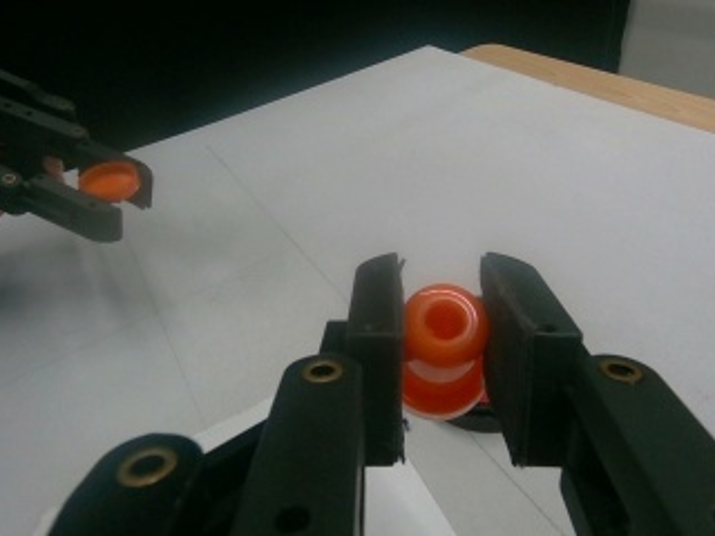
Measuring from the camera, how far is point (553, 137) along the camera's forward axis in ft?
1.21

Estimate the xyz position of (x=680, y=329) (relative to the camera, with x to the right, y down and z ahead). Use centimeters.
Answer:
(15.2, 2.9, 21.5)

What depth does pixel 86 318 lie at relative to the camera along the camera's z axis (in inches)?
11.79

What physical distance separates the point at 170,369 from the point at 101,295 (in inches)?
3.58

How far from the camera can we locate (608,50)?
1323mm

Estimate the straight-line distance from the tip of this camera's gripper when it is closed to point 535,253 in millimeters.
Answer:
183

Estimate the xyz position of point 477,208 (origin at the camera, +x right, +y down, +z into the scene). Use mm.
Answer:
(79, -39, 315)

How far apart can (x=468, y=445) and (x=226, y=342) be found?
5.40 inches

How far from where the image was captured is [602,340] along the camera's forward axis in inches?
8.61

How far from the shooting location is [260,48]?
0.56 meters

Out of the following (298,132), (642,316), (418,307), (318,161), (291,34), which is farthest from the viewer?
(291,34)

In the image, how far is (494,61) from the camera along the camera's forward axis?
1.796ft

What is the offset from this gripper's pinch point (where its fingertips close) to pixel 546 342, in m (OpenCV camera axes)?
(0.010, 0.005, -0.040)

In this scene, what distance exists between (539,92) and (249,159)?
26.7 cm

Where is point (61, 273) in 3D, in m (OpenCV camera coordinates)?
(-0.196, 0.004, 0.339)

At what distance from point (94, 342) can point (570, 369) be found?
0.910 feet

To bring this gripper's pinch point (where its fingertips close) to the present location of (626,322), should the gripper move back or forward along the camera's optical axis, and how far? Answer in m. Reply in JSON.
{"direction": "forward", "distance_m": 0.113}

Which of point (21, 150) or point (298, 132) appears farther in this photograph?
point (298, 132)

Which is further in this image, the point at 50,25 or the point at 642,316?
the point at 50,25

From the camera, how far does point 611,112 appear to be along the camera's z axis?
382 mm

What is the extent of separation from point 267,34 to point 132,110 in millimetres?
172

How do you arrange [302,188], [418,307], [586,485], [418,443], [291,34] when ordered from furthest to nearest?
[291,34]
[302,188]
[418,443]
[418,307]
[586,485]

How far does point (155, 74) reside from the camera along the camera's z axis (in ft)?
1.66

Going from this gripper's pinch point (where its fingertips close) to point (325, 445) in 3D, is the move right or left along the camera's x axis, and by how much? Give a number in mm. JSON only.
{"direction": "left", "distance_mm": 22}

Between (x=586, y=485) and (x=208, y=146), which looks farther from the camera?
(x=208, y=146)

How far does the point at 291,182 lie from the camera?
15.03 inches

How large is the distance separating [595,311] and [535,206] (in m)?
0.10
